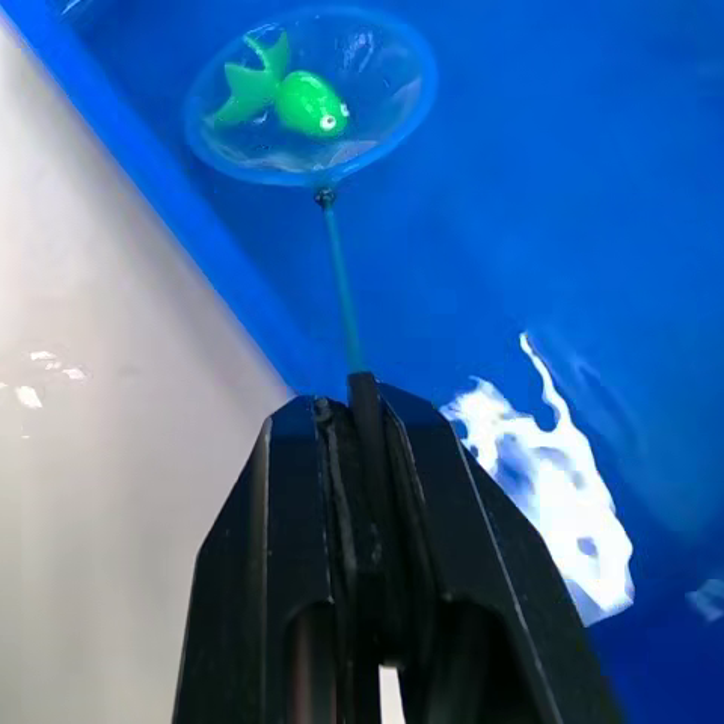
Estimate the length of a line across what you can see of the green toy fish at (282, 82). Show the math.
Real size ≈ 3.1 cm
Opposite edges: (226, 75), (332, 89)
Size in pixels = √((332 − 226)² + (89 − 75)²) = 107 px
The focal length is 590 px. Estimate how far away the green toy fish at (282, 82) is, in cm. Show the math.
Depth = focal length × real size ÷ size in pixels = 590 × 3.1 ÷ 107 = 17.1 cm
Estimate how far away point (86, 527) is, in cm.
17.3
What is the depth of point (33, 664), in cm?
16.8
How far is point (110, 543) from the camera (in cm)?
17.1
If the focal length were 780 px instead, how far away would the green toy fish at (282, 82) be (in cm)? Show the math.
Depth = focal length × real size ÷ size in pixels = 780 × 3.1 ÷ 107 = 22.6 cm
